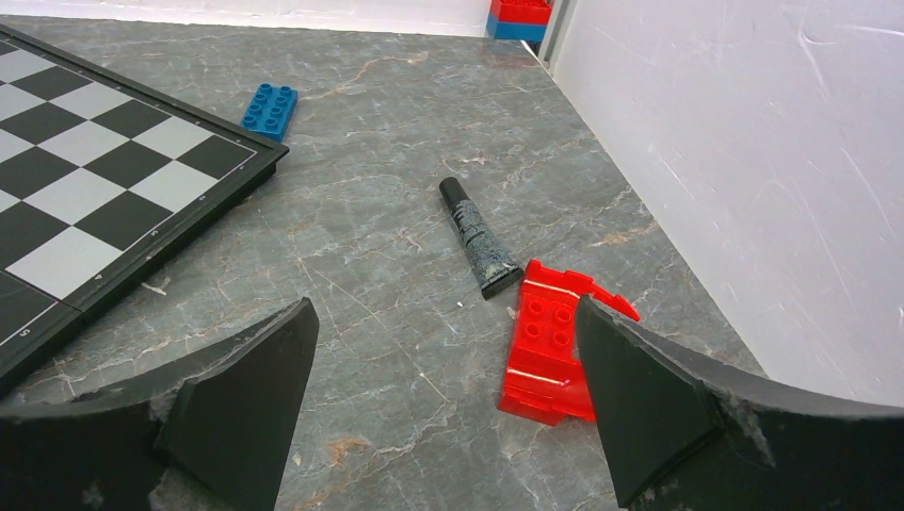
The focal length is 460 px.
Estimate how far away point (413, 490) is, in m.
0.21
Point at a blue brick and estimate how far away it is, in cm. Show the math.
Position in the image: (268, 112)
Edge pixels: (251, 101), (290, 117)
Size in the image = √((290 - 251)² + (117 - 101)²) = 42 px
Real size ≈ 3.5 cm
Depth = focal length × real size / size in the image = 460 × 3.5 / 42 = 38.3 cm
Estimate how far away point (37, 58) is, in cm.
34.1
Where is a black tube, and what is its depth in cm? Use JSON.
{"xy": [497, 270], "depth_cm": 28.6}
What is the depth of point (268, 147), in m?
0.32
